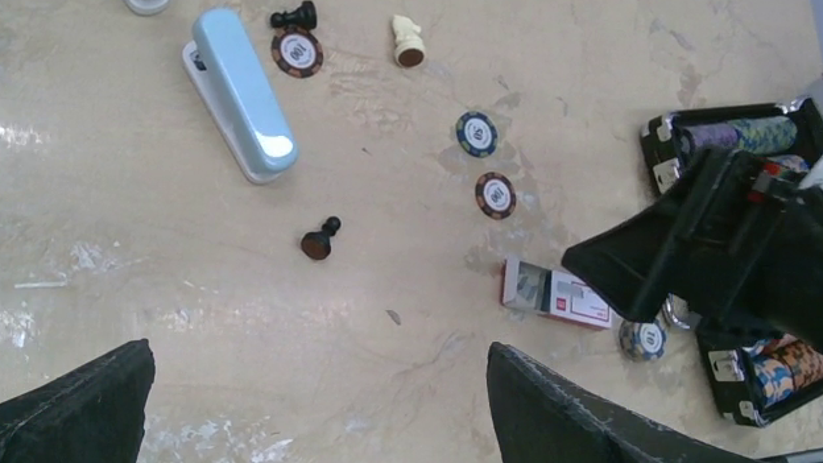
(1) side-to-side offset of the light-blue stapler located at <242, 94> from fingertips
No need to be exact. Reply in plain English.
Solution: Something like 57 mm to the left.
(2) what is distance of the light-blue stapler located at <242, 94> to the camera
No need to be exact. Reply in plain English.
Solution: Depth: 343 mm.
